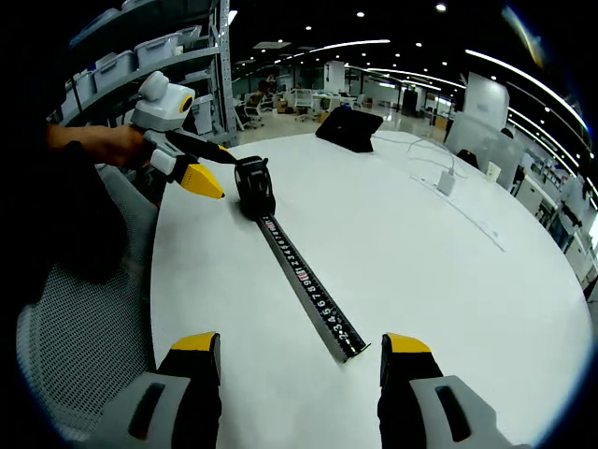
Operator: camera to pixel (394,143) distance pls
Robot: ~66.5 cm
Operator: camera to pixel (285,114) distance pls
Robot: ~436.5 cm
Operator: camera to pixel (416,289) distance pls
Robot: ~20.9 cm
